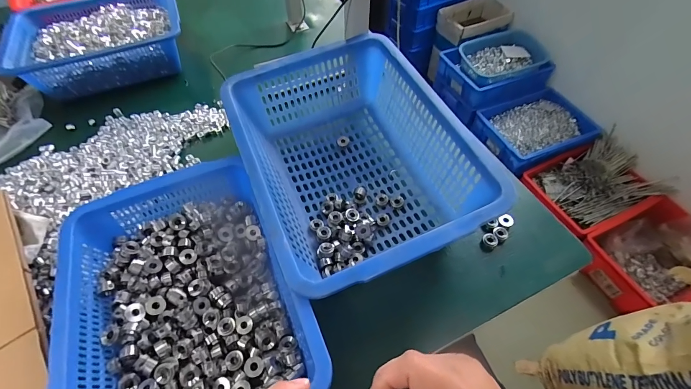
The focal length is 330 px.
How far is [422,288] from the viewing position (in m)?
0.438

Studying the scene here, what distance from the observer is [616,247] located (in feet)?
4.038

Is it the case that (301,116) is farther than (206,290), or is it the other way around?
(301,116)

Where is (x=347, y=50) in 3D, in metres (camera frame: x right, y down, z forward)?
(0.003, -0.230, 0.524)

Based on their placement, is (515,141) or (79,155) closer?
(79,155)

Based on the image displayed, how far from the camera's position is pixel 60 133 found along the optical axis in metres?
0.598

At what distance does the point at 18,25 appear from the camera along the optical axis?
64.1 cm

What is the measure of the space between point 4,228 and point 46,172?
121 millimetres

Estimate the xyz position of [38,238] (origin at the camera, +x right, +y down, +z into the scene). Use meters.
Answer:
(-0.413, 0.059, 0.441)

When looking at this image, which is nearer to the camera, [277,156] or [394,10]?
[277,156]

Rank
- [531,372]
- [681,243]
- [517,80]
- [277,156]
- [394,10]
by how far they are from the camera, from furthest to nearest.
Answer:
[394,10]
[517,80]
[681,243]
[531,372]
[277,156]

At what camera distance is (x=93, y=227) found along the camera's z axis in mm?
397

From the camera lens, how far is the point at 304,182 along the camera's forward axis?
1.709ft

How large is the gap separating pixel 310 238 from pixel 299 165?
13.9 centimetres

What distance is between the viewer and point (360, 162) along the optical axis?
0.544 metres

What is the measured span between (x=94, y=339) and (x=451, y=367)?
1.160 feet

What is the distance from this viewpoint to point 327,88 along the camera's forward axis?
1.812ft

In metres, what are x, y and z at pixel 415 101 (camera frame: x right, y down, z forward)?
(0.102, -0.135, 0.477)

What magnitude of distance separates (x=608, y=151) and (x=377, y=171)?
144.1 centimetres

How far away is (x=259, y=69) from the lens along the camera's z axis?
49.3cm

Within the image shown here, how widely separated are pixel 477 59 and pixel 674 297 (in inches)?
48.08

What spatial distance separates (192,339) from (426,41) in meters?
1.836

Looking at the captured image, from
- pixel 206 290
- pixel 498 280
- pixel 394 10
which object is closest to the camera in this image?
pixel 206 290
